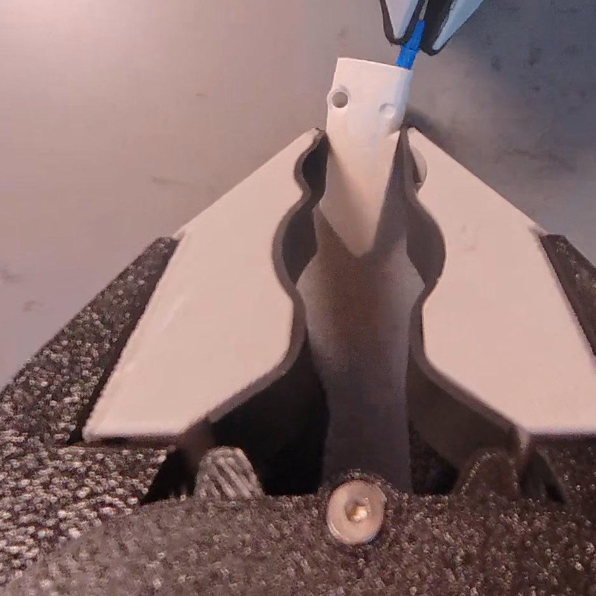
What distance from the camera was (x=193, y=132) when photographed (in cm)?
15.1

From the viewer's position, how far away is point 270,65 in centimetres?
15.0

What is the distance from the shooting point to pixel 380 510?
0.059 metres

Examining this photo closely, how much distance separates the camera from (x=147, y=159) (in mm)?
151

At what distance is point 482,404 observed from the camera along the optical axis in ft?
0.226

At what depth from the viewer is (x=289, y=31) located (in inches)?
5.90

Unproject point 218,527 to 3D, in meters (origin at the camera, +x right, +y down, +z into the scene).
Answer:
(-0.007, 0.021, 0.059)

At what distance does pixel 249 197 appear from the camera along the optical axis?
0.348ft

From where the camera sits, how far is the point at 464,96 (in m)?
0.149

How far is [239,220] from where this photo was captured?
3.98 inches
